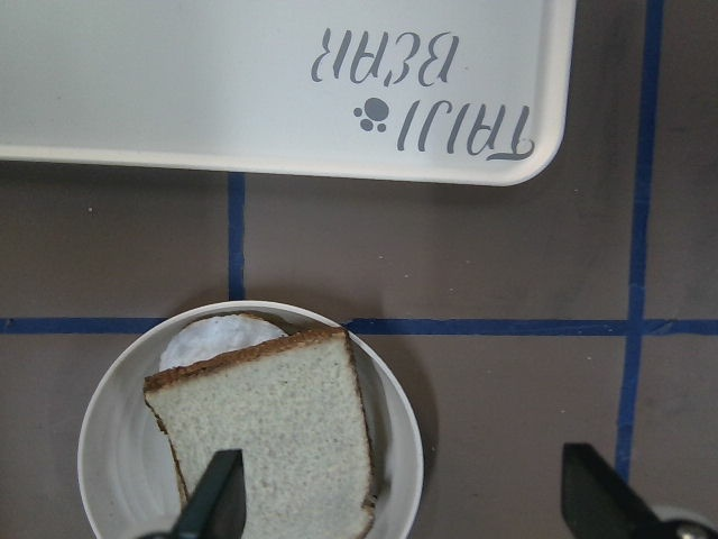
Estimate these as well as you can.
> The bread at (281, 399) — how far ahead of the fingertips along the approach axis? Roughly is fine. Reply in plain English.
About 12cm along the axis.
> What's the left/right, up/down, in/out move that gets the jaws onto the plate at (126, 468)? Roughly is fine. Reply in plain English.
16cm left, 8cm down and 15cm forward.
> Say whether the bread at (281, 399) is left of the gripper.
yes
